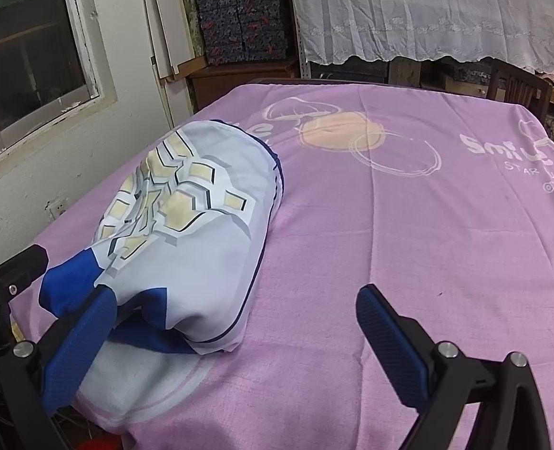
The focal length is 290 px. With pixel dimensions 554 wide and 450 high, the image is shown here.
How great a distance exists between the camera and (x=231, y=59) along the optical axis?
1.474 meters

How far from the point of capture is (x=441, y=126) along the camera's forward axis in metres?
0.505

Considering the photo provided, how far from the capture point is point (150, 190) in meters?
0.270

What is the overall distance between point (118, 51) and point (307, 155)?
1178 millimetres

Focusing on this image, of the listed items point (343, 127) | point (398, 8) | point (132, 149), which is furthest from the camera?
point (132, 149)

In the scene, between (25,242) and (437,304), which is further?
(25,242)

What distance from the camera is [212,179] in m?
0.239

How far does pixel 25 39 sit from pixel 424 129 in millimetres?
1400

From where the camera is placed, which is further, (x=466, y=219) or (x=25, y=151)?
(x=25, y=151)

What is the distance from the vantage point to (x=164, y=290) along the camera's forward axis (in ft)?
0.504

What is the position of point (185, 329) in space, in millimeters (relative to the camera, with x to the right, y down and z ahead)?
(-54, 65, 166)

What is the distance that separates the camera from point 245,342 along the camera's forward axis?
0.210 meters

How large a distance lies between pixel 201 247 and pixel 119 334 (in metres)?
0.107

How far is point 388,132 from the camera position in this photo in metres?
0.491

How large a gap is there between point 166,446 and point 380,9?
139.2 centimetres

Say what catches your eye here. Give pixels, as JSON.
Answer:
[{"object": "wooden chair", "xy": [521, 85]}]

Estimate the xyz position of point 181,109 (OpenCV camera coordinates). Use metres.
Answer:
(-0.532, -0.655, 1.517)

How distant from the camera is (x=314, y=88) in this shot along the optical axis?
2.312ft
